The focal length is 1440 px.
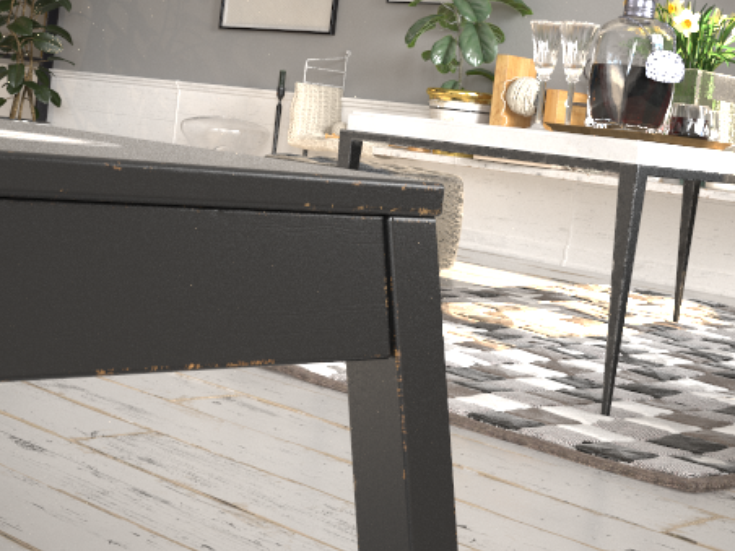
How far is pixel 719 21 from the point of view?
11.0 ft

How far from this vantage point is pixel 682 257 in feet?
13.5

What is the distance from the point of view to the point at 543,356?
10.5 ft

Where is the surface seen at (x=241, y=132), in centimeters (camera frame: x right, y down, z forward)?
(-60, -67, 674)

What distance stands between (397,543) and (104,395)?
64.6 inches

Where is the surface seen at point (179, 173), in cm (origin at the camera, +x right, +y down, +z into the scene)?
(-8, -4, 63)

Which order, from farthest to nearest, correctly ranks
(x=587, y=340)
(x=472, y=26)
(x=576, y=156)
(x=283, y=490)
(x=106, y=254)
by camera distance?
(x=472, y=26), (x=587, y=340), (x=576, y=156), (x=283, y=490), (x=106, y=254)

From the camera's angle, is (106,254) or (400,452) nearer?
(106,254)

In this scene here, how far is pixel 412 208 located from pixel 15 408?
1.54 m

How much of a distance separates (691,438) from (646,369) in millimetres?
716

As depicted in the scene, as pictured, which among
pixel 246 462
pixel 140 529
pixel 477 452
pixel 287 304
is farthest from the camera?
pixel 477 452

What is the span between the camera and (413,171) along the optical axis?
484cm

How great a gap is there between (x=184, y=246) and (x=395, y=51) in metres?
5.98

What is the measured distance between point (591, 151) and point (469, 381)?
1.66 ft

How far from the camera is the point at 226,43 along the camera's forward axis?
7306 mm

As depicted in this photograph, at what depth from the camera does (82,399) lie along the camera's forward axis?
2.29 meters

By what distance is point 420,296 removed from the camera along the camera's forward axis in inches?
29.7

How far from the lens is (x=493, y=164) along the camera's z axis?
5.78 metres

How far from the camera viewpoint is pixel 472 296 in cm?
418

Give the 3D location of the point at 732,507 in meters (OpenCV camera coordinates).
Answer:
(0.52, 0.33, 2.10)

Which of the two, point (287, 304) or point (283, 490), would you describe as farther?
point (283, 490)

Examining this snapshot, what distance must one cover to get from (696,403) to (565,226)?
122 inches

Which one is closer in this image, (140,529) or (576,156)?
(140,529)
